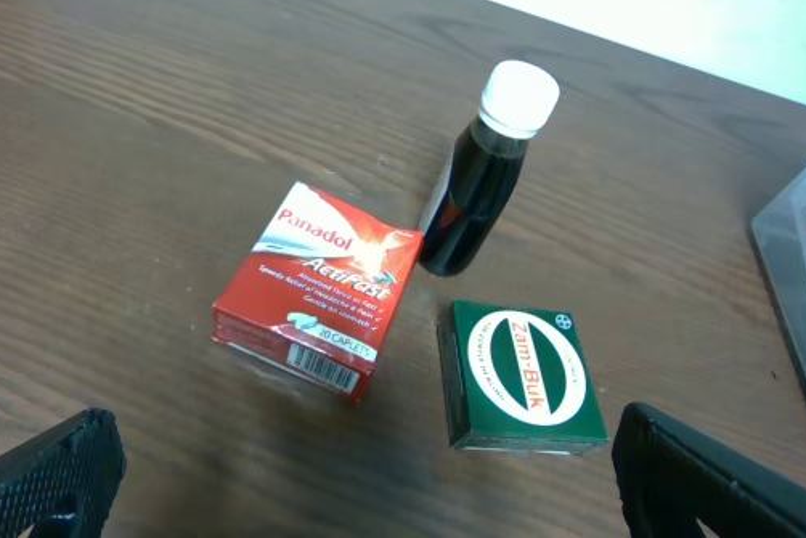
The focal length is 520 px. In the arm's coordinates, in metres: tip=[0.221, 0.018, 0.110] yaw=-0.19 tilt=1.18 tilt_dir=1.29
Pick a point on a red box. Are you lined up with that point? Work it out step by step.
Red box: at (307, 304)
Where the gripper would land, going straight down: below the image
Gap right in the image ≈ 0.001 m
Gap up in the image ≈ 0.092 m
Image right, in the arm's axes = (cos(yaw), sin(yaw)) = (cos(-0.19), sin(-0.19)) = (0.982, -0.189)
Image up, in the arm's axes = (-sin(yaw), cos(yaw)) = (0.189, 0.982)
Move = gap right × image right + gap up × image up = 0.001 × (0.982, -0.189) + 0.092 × (0.189, 0.982) = (0.018, 0.090) m
New position = tip + move = (0.221, 0.018) + (0.018, 0.090) = (0.239, 0.108) m
Distance to move = √(0.018² + 0.090²) = 0.092 m
Lined up (within 0.02 m)? 0.092 ≥ 0.02, so no
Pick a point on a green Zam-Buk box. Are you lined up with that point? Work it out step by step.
Green Zam-Buk box: at (521, 400)
Where the gripper would land, going straight down: below the image
Gap right in the image ≈ 0.095 m
Gap up in the image ≈ 0.060 m
Image right, in the arm's axes = (cos(yaw), sin(yaw)) = (cos(-0.19), sin(-0.19)) = (0.982, -0.189)
Image up, in the arm's axes = (-sin(yaw), cos(yaw)) = (0.189, 0.982)
Move = gap right × image right + gap up × image up = 0.095 × (0.982, -0.189) + 0.060 × (0.189, 0.982) = (0.105, 0.041) m
New position = tip + move = (0.221, 0.018) + (0.105, 0.041) = (0.326, 0.059) m
Distance to move = √(0.105² + 0.041²) = 0.113 m
Lined up (within 0.02 m)? 0.113 ≥ 0.02, so no
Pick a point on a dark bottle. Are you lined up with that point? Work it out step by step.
Dark bottle: at (477, 179)
Where the gripper would land, going straight down: below the image
Gap right in the image ≈ 0.071 m
Gap up in the image ≈ 0.147 m
Image right, in the arm's axes = (cos(yaw), sin(yaw)) = (cos(-0.19), sin(-0.19)) = (0.982, -0.189)
Image up, in the arm's axes = (-sin(yaw), cos(yaw)) = (0.189, 0.982)
Move = gap right × image right + gap up × image up = 0.071 × (0.982, -0.189) + 0.147 × (0.189, 0.982) = (0.098, 0.131) m
New position = tip + move = (0.221, 0.018) + (0.098, 0.131) = (0.319, 0.149) m
Distance to move = √(0.098² + 0.131²) = 0.164 m
Lined up (within 0.02 m)? 0.164 ≥ 0.02, so no
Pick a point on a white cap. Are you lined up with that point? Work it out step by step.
White cap: at (521, 90)
Where the gripper would land, going straight down: below the image
Gap right in the image ≈ 0.075 m
Gap up in the image ≈ 0.158 m
Image right, in the arm's axes = (cos(yaw), sin(yaw)) = (cos(-0.19), sin(-0.19)) = (0.982, -0.189)
Image up, in the arm's axes = (-sin(yaw), cos(yaw)) = (0.189, 0.982)
Move = gap right × image right + gap up × image up = 0.075 × (0.982, -0.189) + 0.158 × (0.189, 0.982) = (0.104, 0.141) m
New position = tip + move = (0.221, 0.018) + (0.104, 0.141) = (0.325, 0.159) m
Distance to move = √(0.104² + 0.141²) = 0.175 m
Lined up (within 0.02 m)? 0.175 ≥ 0.02, so no
